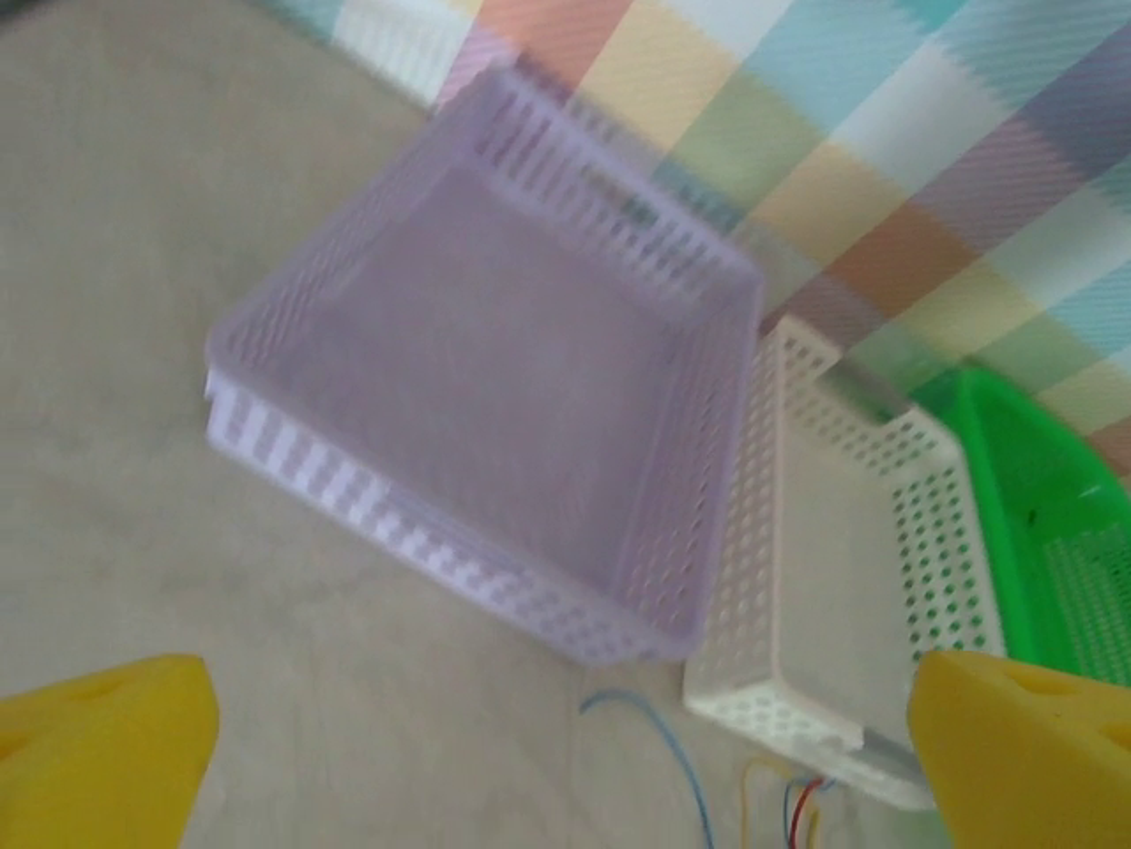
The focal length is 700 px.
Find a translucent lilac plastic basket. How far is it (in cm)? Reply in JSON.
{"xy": [492, 370], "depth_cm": 44.8}
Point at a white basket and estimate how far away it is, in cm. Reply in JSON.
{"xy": [854, 556], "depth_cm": 55.3}
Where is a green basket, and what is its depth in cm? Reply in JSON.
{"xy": [1054, 508], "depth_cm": 71.2}
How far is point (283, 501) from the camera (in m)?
0.339
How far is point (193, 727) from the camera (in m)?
0.089
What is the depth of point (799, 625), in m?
0.485
